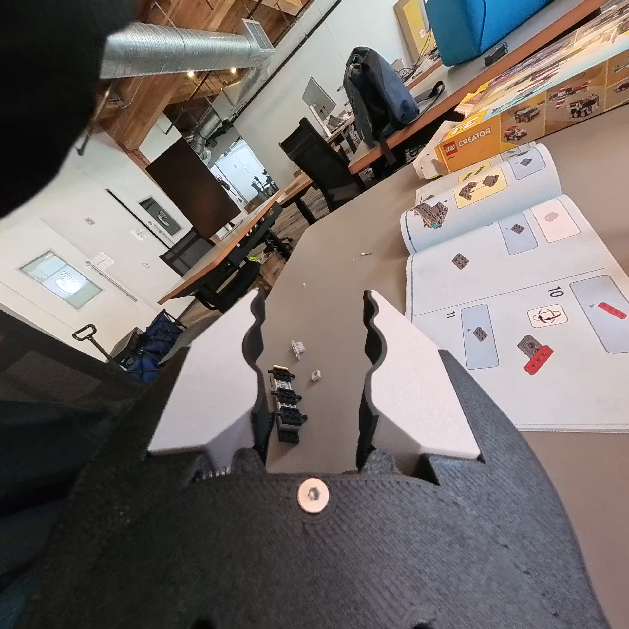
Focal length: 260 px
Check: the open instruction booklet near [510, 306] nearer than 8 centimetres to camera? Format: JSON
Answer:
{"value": false}
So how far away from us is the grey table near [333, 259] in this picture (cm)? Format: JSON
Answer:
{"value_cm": 42.7}
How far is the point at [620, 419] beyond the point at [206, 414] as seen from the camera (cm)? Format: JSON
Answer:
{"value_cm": 4.0}
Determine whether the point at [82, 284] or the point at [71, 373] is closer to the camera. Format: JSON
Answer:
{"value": "point at [71, 373]"}
